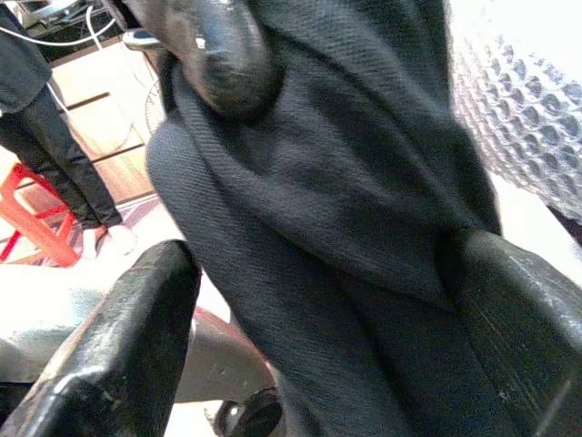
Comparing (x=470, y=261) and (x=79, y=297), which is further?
(x=79, y=297)

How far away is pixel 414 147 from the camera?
77 millimetres

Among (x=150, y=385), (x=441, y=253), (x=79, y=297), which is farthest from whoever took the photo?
(x=79, y=297)

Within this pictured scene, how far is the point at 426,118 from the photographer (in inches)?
2.98

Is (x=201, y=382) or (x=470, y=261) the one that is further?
(x=201, y=382)

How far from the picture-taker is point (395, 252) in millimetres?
83

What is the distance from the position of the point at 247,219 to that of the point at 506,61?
0.394 ft

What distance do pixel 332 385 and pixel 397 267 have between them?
3.0 centimetres

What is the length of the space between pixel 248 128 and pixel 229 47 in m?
0.016

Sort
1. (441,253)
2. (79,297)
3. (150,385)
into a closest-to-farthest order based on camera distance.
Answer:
(150,385), (441,253), (79,297)

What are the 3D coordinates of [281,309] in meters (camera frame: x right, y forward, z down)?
(-0.002, 0.080, 0.021)

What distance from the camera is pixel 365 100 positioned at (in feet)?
0.231

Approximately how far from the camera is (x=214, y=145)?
79 mm

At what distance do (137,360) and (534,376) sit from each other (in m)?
0.069

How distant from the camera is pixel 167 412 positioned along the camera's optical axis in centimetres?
7.3

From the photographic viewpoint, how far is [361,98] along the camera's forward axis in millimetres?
70

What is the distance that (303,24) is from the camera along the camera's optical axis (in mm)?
68

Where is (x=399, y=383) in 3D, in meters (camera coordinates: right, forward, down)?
(0.027, 0.093, 0.043)

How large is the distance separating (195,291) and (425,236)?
2.21 inches

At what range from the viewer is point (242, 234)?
7.8cm

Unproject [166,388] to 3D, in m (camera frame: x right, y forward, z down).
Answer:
(-0.025, 0.072, 0.034)

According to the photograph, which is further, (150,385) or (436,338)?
(436,338)

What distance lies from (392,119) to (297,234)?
1.17 inches
